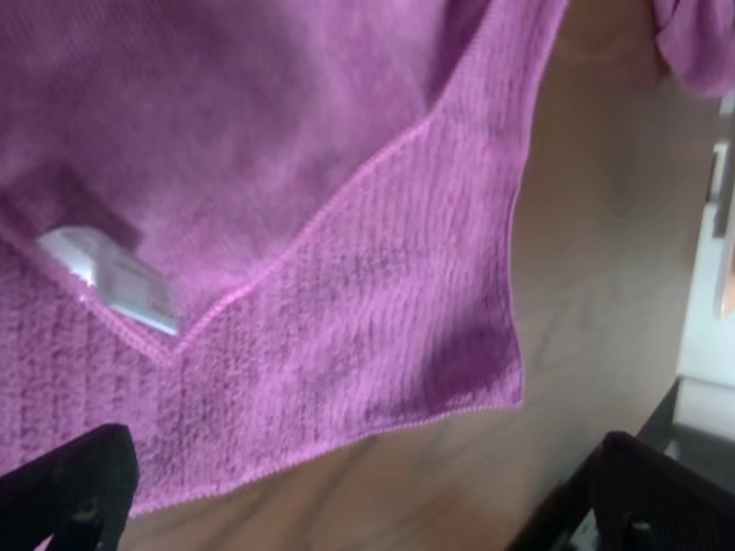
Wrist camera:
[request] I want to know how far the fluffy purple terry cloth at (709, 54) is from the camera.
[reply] about 45.5 centimetres
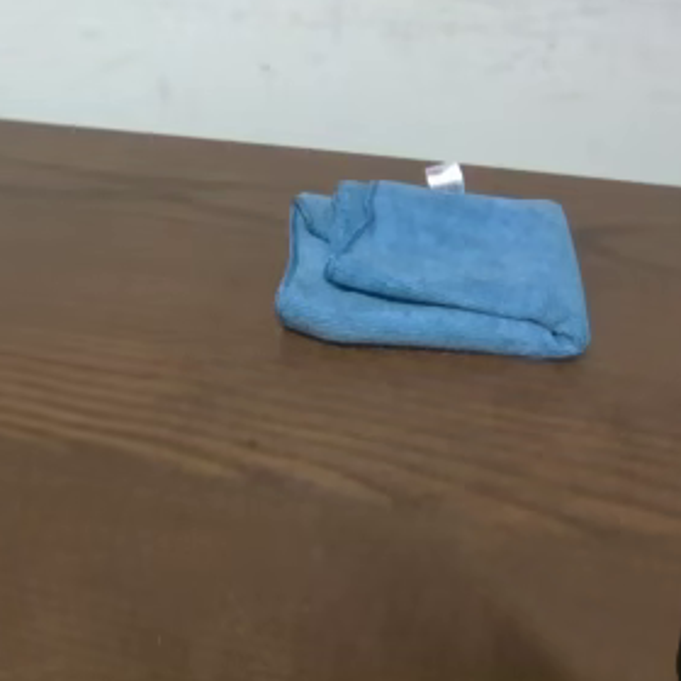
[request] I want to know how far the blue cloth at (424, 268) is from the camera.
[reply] about 41.7 centimetres
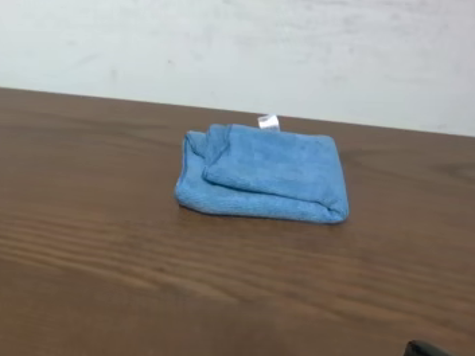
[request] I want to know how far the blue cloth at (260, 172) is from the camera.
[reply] about 41.8 centimetres
